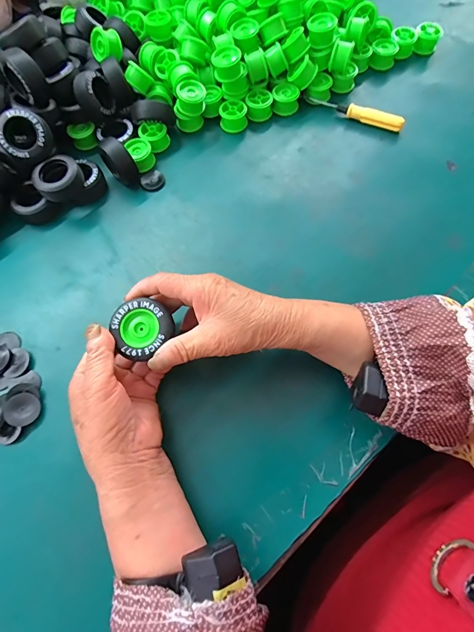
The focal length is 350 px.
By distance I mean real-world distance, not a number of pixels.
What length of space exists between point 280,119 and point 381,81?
6.23 inches

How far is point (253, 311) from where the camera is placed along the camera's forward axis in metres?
0.265

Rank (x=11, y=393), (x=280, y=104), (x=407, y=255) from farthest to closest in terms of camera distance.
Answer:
(x=280, y=104)
(x=407, y=255)
(x=11, y=393)

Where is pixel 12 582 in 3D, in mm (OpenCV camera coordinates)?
(-175, 208, 276)

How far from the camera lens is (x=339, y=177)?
0.408 metres

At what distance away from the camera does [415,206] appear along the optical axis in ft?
1.272

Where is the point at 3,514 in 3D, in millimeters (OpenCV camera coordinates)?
(-194, 164, 294)

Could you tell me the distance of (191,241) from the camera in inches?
15.16

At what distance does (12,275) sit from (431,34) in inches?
23.52

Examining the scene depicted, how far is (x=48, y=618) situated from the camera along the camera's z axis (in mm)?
267

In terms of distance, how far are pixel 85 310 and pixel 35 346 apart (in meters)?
0.056

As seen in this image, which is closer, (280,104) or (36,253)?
(36,253)

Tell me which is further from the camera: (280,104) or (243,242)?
(280,104)

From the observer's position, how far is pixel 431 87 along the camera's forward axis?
457 millimetres

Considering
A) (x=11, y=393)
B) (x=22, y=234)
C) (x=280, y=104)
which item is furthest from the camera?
(x=280, y=104)

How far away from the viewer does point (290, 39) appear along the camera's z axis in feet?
1.355

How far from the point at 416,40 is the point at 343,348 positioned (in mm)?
467

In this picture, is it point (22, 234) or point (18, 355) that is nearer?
point (18, 355)

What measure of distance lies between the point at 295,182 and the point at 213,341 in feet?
0.802

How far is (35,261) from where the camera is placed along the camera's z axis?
0.383m

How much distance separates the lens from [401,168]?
1.351ft

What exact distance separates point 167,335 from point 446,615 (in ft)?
0.758

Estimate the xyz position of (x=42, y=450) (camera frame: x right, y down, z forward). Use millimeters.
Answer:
(-171, 118, 311)
